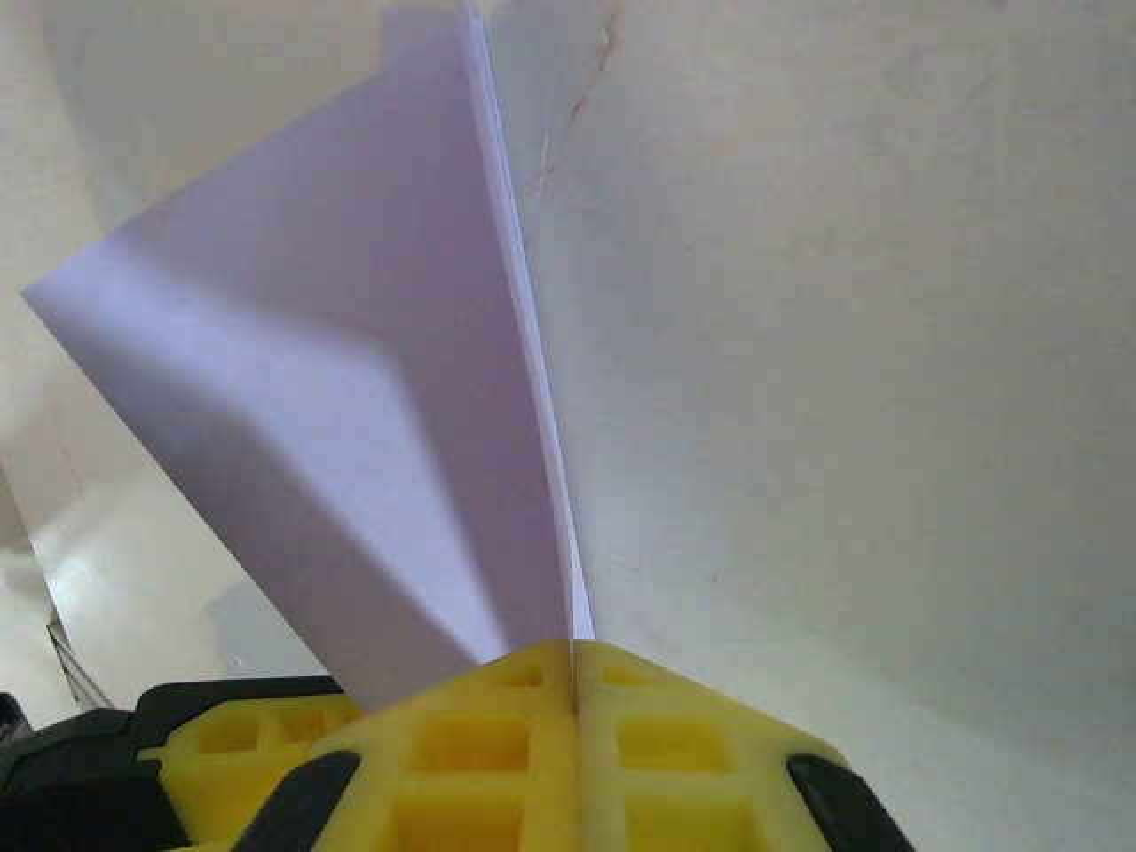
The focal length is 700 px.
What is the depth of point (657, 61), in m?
0.084
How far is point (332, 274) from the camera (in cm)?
11.9
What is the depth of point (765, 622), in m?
0.100
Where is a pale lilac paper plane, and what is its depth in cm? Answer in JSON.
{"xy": [297, 327], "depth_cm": 12.3}
